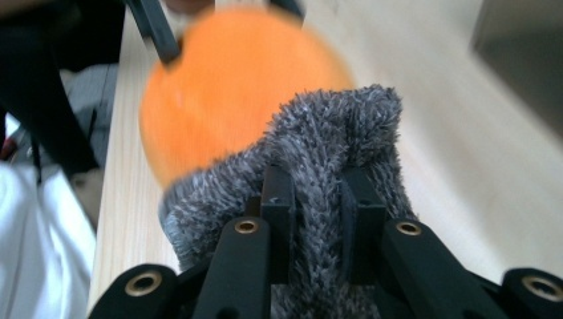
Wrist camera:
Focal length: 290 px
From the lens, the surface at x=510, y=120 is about 8 inches away.
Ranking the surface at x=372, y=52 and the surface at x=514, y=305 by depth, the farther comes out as the surface at x=372, y=52.
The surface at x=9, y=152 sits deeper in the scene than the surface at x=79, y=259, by 36 inches.
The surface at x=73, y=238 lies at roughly 11 inches from the camera.
